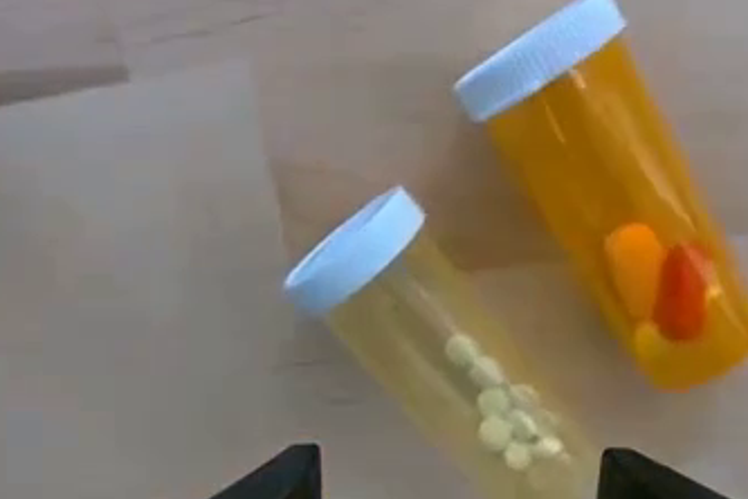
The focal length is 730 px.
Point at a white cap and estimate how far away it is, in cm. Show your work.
Location: (585, 25)
Opposite edges: (464, 107), (617, 4)
Span in pixels = sqrt((617 - 464)^2 + (107 - 4)^2) = 184 px
True span: about 2.9 cm
Distance = focal length * true span / span in pixels = 730 * 2.9 / 184 = 11.5 cm
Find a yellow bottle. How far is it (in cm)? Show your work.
Location: (560, 100)
Opposite edges: (525, 33), (741, 358)
Span in pixels = sqrt((741 - 525)^2 + (358 - 33)^2) = 390 px
True span: about 6.8 cm
Distance = focal length * true span / span in pixels = 730 * 6.8 / 390 = 12.7 cm
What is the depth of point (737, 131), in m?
0.144
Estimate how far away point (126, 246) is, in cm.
16.4
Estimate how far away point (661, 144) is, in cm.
12.4
